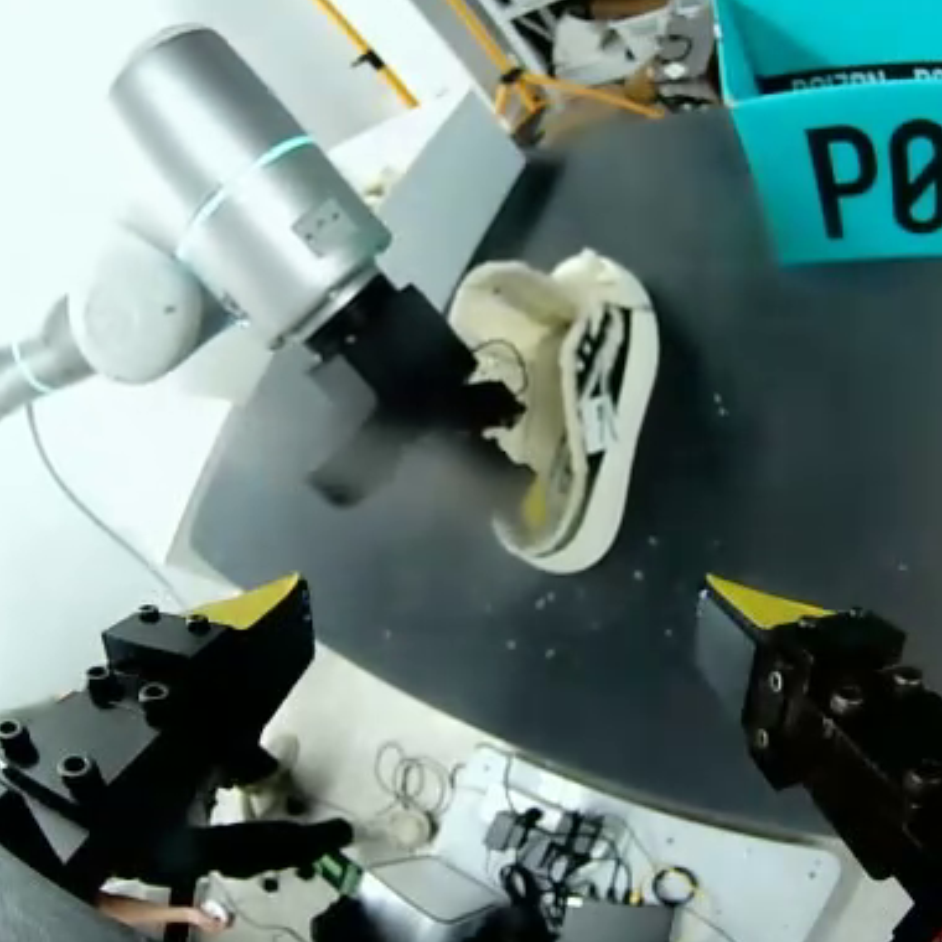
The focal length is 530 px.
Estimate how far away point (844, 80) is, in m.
0.40
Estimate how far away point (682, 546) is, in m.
0.32
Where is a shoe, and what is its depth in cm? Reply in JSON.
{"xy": [581, 415], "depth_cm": 34.1}
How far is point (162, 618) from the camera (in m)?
0.07
